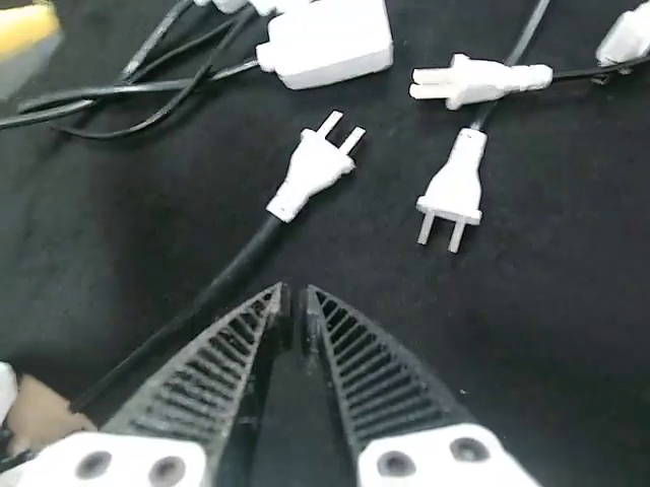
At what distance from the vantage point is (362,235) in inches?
7.86

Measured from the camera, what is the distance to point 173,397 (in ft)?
0.289

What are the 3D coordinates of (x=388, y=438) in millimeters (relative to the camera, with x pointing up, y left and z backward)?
(-34, -11, -77)

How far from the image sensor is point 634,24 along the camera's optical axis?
0.177m

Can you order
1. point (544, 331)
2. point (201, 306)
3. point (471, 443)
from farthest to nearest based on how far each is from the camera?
1. point (201, 306)
2. point (544, 331)
3. point (471, 443)

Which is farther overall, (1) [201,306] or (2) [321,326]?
(1) [201,306]

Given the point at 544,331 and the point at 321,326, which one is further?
the point at 544,331

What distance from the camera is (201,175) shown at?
0.216 metres

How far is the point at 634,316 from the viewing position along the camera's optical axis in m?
0.178

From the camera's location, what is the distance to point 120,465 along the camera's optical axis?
0.235 ft

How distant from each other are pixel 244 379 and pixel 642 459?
0.165 meters

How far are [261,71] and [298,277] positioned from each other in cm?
9.9

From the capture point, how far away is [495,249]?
0.190 metres

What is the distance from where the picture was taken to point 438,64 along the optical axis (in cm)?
20.4

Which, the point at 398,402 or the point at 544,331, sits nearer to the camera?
the point at 398,402

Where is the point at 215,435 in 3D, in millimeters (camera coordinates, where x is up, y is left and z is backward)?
(-35, 18, -81)

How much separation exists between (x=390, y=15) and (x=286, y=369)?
0.165 m

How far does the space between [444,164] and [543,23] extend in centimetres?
7.4

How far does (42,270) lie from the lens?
224mm

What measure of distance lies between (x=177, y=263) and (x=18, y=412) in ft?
0.337

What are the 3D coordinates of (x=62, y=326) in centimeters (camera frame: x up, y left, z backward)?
(-4.2, 12.0, -21.7)

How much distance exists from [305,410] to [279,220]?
0.082 meters

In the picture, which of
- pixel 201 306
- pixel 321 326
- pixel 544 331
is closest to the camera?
pixel 321 326
